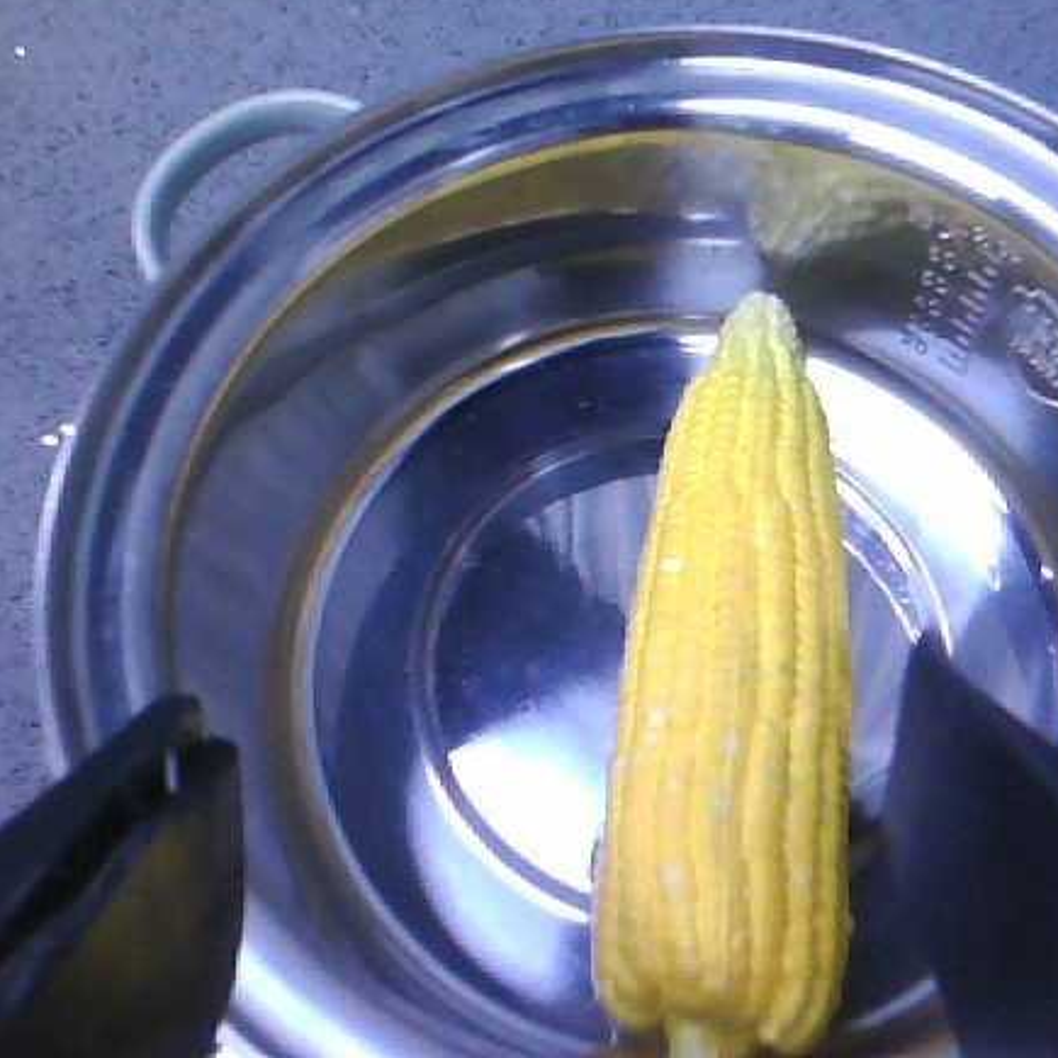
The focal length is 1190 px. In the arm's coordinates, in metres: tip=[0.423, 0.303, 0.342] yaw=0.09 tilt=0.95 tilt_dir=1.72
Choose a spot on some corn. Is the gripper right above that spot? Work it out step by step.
Corn: at (721, 901)
Going straight down, the gripper lands at: (610, 959)
Gap right in the image ≈ 0.018 m
Gap up in the image ≈ 0.007 m
Image right, in the arm's axes = (cos(yaw), sin(yaw)) = (cos(0.09), sin(0.09)) = (0.996, 0.090)
Image up, in the arm's axes = (-sin(yaw), cos(yaw)) = (-0.090, 0.996)
Move = gap right × image right + gap up × image up = 0.018 × (0.996, 0.090) + 0.007 × (-0.090, 0.996) = (0.017, 0.009) m
Target = tip + move = (0.423, 0.303) + (0.017, 0.009) = (0.440, 0.312) m
Distance to move = √(0.017² + 0.009²) = 0.019 m
Lined up (within 0.02 m)? 0.019 < 0.02, so yes
